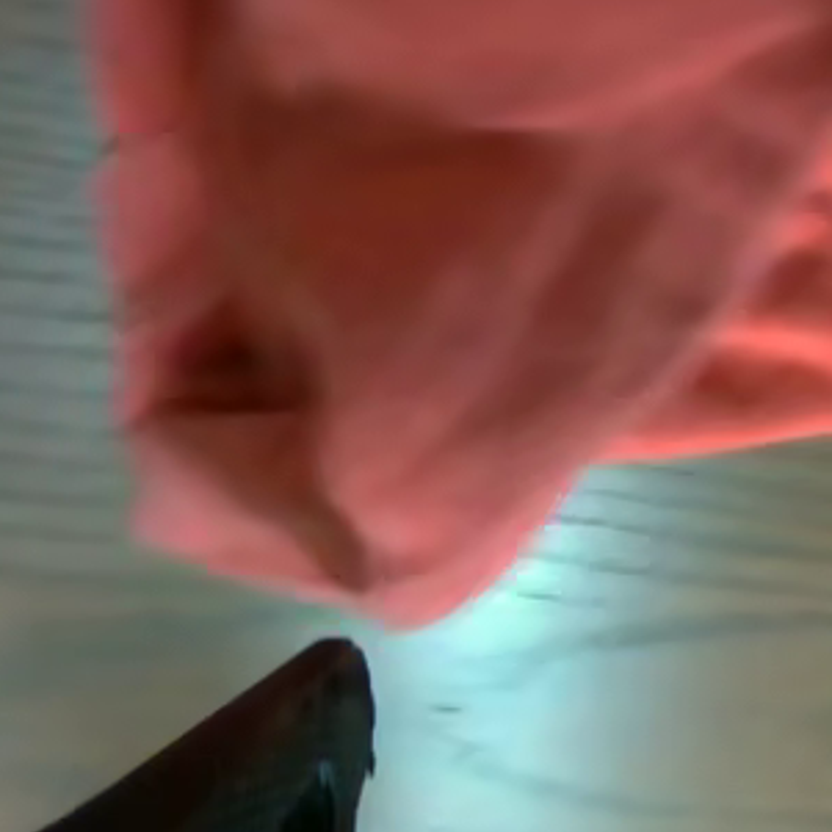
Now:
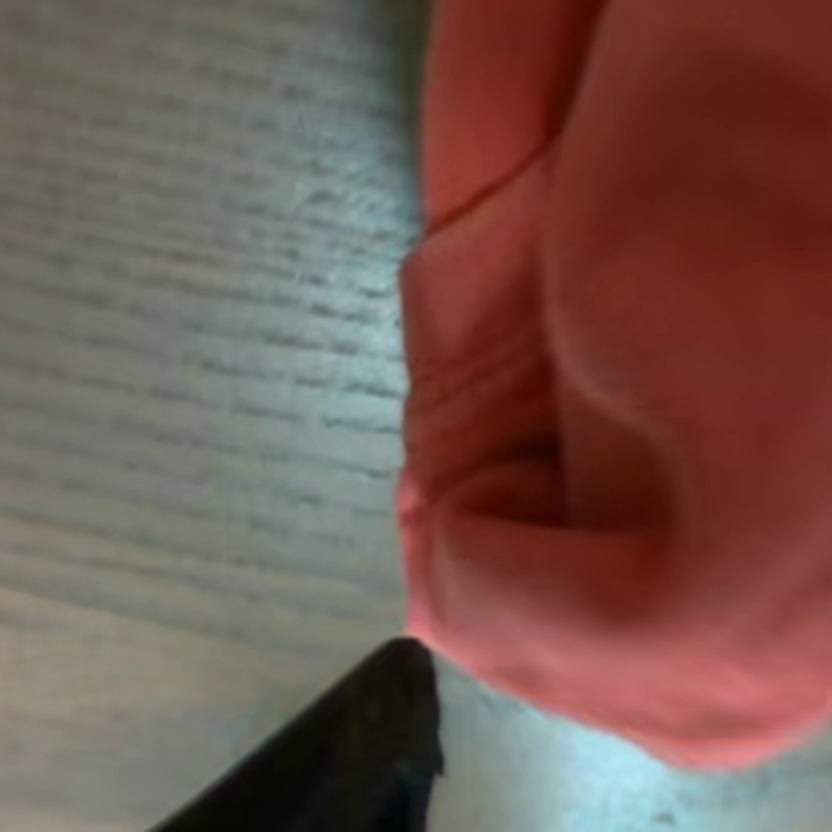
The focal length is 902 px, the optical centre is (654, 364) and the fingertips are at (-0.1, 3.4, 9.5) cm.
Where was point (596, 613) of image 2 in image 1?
[282, 480]
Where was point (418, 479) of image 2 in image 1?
[133, 389]
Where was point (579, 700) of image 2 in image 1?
[280, 565]
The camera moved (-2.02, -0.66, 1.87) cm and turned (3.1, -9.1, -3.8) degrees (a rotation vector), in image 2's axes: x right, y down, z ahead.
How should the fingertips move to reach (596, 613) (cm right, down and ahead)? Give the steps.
In image 1: (282, 480)
Lens distortion: small
Without the rotation = (282, 480) rotated by (-3.1, 9.1, 3.8) degrees = (430, 504)
Parallax in x = 430 - 596 = -166 px
Pixels from centre = 430 - 654 = -224 px
Depth = (focal length · move right - pixels from centre · move ahead) / parallax = (902 · (-2.02) - (-224) · 1.87) / (-166) = (-1822.04 - (-418.88)) / (-166) = -1403.16 / (-166) = 8.5 cm
Right of the camera = (x - centre x) · depth / focal length = (596 - 654) · 8.5 / 902 = -0.5 cm
Down from the camera = (y - centre y) · depth / focal length = (613 - 364) · 8.5 / 902 = 2.3 cm
Offset = (right, down, depth) - fingertips = (-0.5, 2.3, 8.5) - (-0.1, 3.4, 9.5) = (-0.4, -1.1, -1.0) cm
Between the fingers? maybe
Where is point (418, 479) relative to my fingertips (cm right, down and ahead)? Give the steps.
In image 1: (133, 389)
Lens distortion: small
Without the rotation = (133, 389) rotated by (-3.1, 9.1, 3.8) degrees = (307, 407)
Parallax in x = 307 - 418 = -111 px
Pixels from centre = 307 - 654 = -347 px
Depth = (focal length · move right - pixels from centre · move ahead) / parallax = (902 · (-2.02) - (-347) · 1.87) / (-111) = (-1822.04 - (-648.89)) / (-111) = -1173.15 / (-111) = 10.6 cm
Right of the camera = (x - centre x) · depth / focal length = (418 - 654) · 10.6 / 902 = -2.8 cm
Down from the camera = (y - centre y) · depth / focal length = (479 - 364) · 10.6 / 902 = 1.4 cm
Offset = (right, down, depth) - fingertips = (-2.8, 1.4, 10.6) - (-0.1, 3.4, 9.5) = (-2.7, -2.0, 1.1) cm
Between the fingers? no
